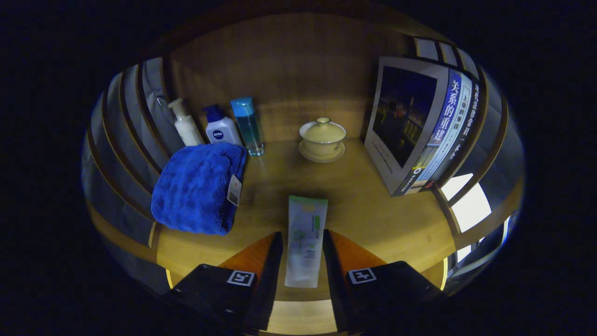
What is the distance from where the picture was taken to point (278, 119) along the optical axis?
303 millimetres

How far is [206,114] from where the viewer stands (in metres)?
0.23

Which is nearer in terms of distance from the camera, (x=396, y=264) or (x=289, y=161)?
(x=396, y=264)

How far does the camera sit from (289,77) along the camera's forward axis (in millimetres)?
230

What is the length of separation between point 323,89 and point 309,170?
184 millimetres

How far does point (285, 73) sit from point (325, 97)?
3.83 inches

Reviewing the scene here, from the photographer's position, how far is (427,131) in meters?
0.13

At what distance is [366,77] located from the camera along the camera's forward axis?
8.83 inches

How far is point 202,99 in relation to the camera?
0.24 metres

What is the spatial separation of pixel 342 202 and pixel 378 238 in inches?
3.35

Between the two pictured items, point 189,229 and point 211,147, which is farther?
point 211,147

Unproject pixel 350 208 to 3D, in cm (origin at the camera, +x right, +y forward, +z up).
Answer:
(7.2, 21.6, -5.9)

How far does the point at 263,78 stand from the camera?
0.23 metres

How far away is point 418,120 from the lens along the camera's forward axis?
14.0 cm

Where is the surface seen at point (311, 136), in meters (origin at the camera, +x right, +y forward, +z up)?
(0.016, 0.248, 0.071)

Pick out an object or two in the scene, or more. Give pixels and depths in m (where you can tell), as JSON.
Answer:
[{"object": "green cap", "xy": [308, 199]}, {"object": "clear blue bottle", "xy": [248, 126]}, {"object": "blue-capped white bottle", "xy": [222, 128], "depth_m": 0.251}, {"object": "saucer", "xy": [321, 158], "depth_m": 0.270}, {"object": "wooden countertop", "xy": [364, 205], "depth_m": 0.218}, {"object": "folded blue towel", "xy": [198, 186], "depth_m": 0.189}]

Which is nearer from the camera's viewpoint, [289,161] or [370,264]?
[370,264]

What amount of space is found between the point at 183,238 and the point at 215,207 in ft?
0.39
